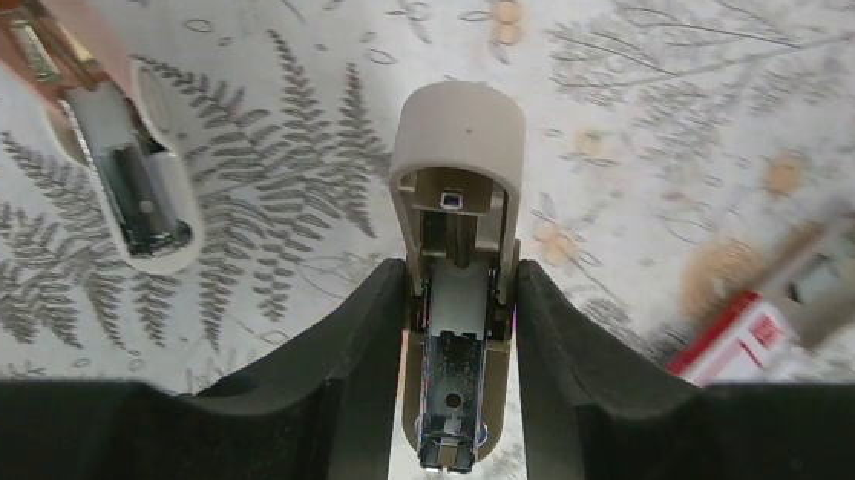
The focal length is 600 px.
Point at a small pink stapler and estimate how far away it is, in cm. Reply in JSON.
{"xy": [109, 118], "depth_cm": 17.2}
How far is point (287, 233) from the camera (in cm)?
20.8
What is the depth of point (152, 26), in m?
0.190
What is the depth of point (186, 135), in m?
0.196
